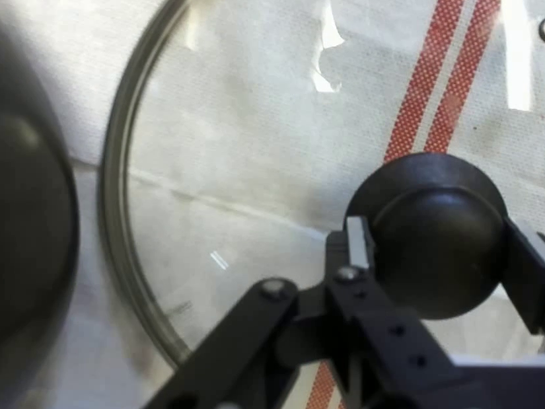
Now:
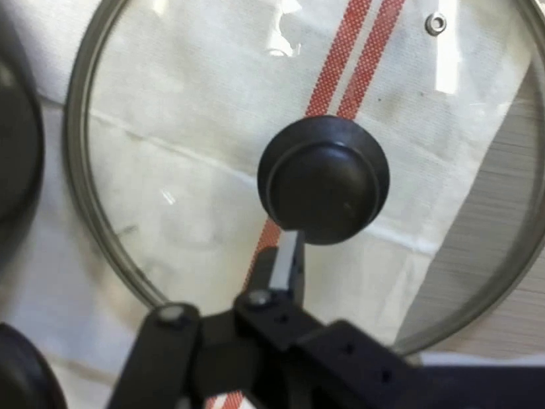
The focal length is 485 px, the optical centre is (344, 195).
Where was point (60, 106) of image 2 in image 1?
[94, 167]
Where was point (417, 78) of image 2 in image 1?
[520, 98]
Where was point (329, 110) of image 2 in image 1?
[415, 145]
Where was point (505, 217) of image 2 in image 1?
out of view
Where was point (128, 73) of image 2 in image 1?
[173, 121]
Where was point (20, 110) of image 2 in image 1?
[48, 176]
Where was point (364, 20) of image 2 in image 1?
[453, 35]
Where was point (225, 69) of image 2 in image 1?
[288, 108]
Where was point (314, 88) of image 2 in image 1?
[395, 121]
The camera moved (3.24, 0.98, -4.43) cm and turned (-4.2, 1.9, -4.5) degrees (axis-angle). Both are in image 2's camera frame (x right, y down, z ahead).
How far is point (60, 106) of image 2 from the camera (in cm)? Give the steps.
In image 1: (94, 167)
Lens distortion: small
With the camera's turn undone = (94, 167) rotated by (4.2, -1.9, 4.5) degrees = (76, 110)
Shift in x = 76 - 60 = 16 px
Pixels from centre = 76 - 344 = -268 px
Depth = (focal length * move right - pixels from centre * move ahead) / shift = (485 * 3.24 - (-268) * (-4.43)) / 16 = (1571.4 - 1187.24) / 16 = 384.16 / 16 = 24.0 cm
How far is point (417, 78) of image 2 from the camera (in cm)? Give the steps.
In image 1: (520, 98)
Lens distortion: small
With the camera's turn undone = (520, 98) rotated by (4.2, -1.9, 4.5) degrees = (513, 75)
Shift in x = 513 - 417 = 96 px
Pixels from centre = 513 - 344 = 169 px
Depth = (focal length * move right - pixels from centre * move ahead) / shift = (485 * 3.24 - 169 * (-4.43)) / 96 = (1571.4 - (-748.67)) / 96 = 2320.07 / 96 = 24.2 cm
